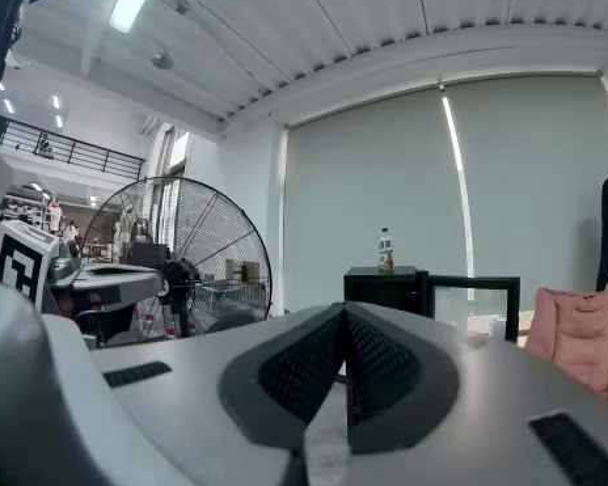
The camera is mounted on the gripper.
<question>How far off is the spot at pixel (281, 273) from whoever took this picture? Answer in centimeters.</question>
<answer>approximately 227.9 cm</answer>
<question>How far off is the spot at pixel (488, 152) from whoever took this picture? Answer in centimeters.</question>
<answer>approximately 102.6 cm</answer>
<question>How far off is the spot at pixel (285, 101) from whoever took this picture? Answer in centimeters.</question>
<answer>approximately 199.7 cm</answer>
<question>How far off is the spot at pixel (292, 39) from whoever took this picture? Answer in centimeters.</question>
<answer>approximately 129.5 cm</answer>
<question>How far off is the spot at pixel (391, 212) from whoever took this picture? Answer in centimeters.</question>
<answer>approximately 156.6 cm</answer>
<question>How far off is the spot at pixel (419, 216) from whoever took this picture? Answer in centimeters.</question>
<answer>approximately 141.6 cm</answer>
